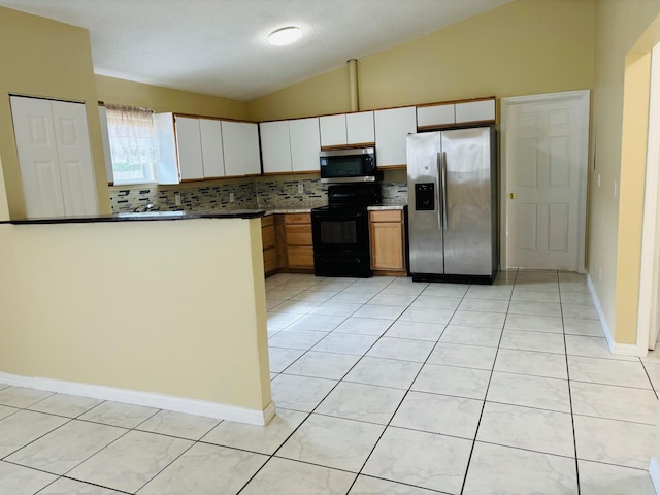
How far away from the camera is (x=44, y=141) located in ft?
10.9

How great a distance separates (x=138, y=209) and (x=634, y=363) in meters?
4.42

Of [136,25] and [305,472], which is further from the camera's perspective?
[136,25]

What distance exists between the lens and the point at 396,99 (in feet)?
19.0

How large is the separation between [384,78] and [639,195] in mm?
3586

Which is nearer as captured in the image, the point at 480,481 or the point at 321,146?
the point at 480,481

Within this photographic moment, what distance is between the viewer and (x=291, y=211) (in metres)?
5.97

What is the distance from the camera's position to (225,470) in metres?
2.10

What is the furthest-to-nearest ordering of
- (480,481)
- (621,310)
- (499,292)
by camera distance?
1. (499,292)
2. (621,310)
3. (480,481)

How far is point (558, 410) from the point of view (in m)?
2.44

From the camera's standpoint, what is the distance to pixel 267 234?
598 centimetres

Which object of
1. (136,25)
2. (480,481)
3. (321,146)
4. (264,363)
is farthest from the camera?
(321,146)

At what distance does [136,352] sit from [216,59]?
323 centimetres

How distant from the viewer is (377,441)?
226 centimetres

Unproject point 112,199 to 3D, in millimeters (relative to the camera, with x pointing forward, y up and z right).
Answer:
(4691, 460, -2080)

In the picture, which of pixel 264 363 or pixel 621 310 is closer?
pixel 264 363

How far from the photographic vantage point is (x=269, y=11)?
401cm

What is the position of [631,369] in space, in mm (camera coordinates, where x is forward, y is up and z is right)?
(2861, -714, 1763)

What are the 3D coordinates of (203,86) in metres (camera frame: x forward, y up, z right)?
(5.56, 1.83, -1.44)

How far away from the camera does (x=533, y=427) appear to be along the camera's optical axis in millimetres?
2297

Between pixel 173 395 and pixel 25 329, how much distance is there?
3.81ft

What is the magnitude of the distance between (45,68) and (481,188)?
12.6 feet

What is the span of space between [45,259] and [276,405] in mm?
1616
